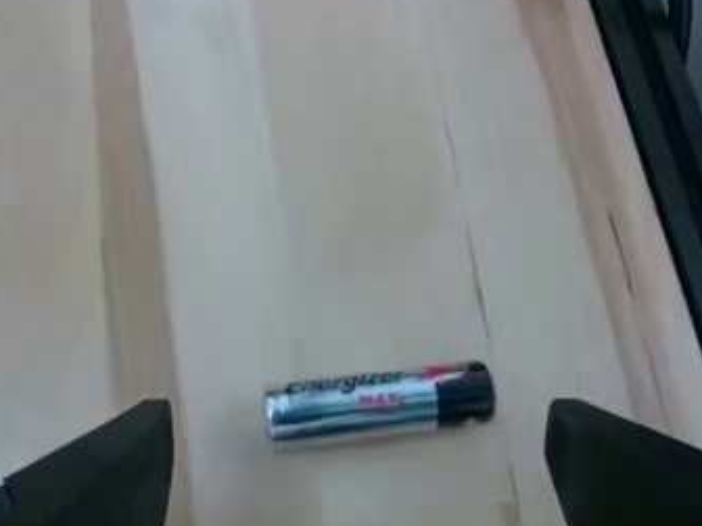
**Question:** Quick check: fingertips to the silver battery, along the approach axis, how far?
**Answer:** about 1.3in

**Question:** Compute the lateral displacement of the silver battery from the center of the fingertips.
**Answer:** 0.3in to the right

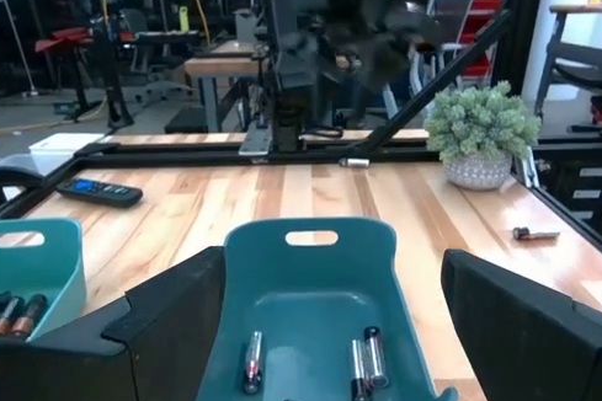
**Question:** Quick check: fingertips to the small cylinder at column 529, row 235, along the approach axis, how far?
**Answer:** about 12.8in

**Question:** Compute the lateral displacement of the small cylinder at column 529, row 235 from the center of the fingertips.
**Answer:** 10.1in to the right

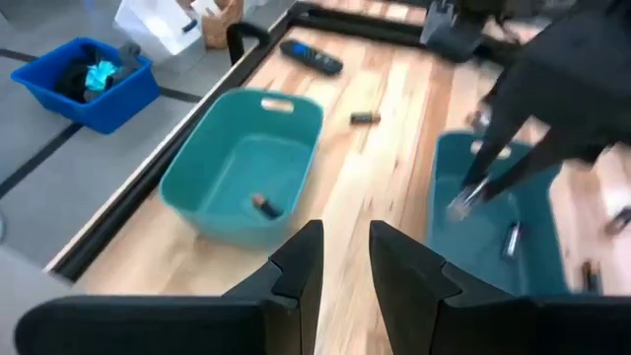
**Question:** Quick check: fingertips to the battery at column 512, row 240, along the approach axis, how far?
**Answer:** about 9.5in

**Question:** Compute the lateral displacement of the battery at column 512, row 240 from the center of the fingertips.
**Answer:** 8.8in to the right

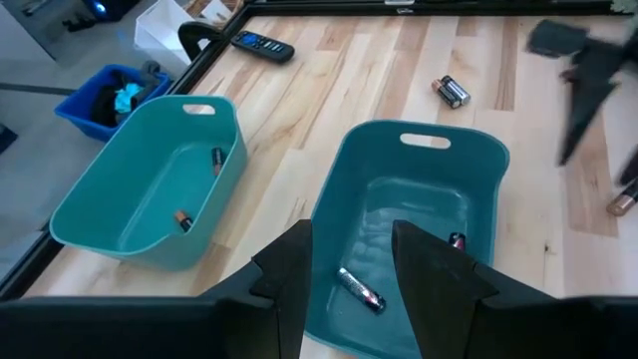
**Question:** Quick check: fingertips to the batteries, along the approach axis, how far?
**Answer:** about 5.7in

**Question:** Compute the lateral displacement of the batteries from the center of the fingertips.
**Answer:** 0.9in to the right

